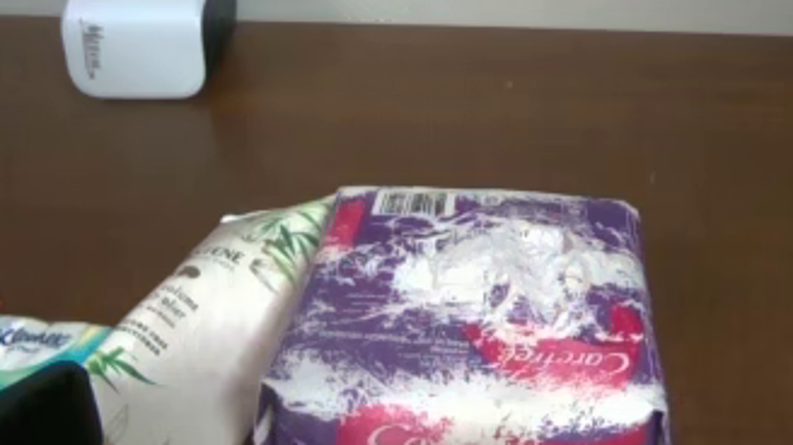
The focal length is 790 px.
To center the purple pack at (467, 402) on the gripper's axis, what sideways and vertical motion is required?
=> Left 6 mm; down 107 mm.
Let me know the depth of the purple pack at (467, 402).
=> Approximately 239 mm.
